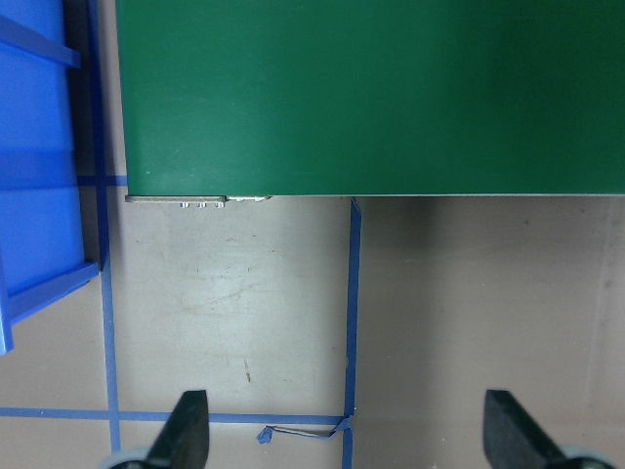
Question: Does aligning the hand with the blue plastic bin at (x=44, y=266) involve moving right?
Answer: no

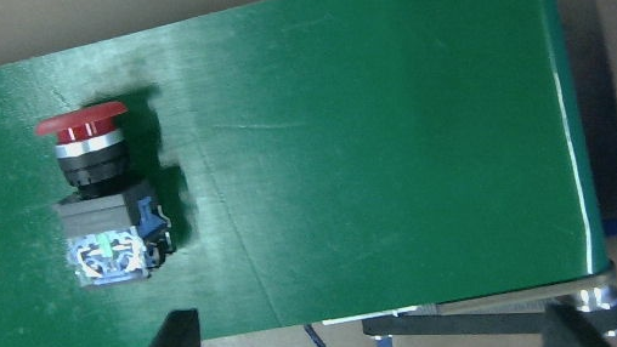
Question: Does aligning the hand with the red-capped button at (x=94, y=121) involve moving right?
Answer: no

